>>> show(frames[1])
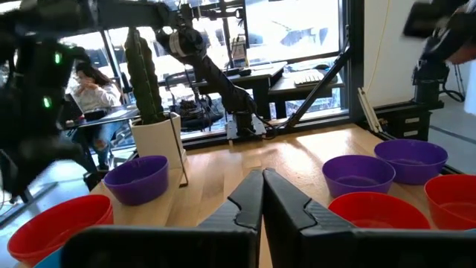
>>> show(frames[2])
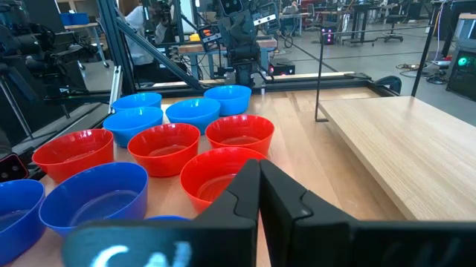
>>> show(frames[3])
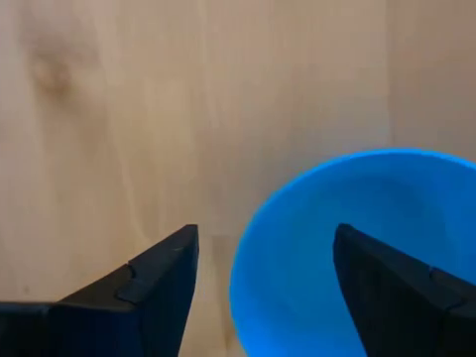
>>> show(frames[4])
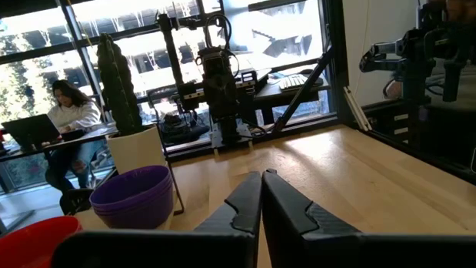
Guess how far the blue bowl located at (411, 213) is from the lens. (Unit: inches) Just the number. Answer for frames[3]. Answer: 6.1
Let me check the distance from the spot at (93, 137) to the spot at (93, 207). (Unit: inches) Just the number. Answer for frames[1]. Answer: 90.2
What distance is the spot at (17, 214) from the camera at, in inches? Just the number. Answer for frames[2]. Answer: 12.2
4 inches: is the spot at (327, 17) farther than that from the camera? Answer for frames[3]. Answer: Yes
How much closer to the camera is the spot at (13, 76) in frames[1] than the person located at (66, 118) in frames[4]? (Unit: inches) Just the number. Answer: 78.9
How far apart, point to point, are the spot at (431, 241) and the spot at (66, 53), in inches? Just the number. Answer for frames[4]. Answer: 142.2
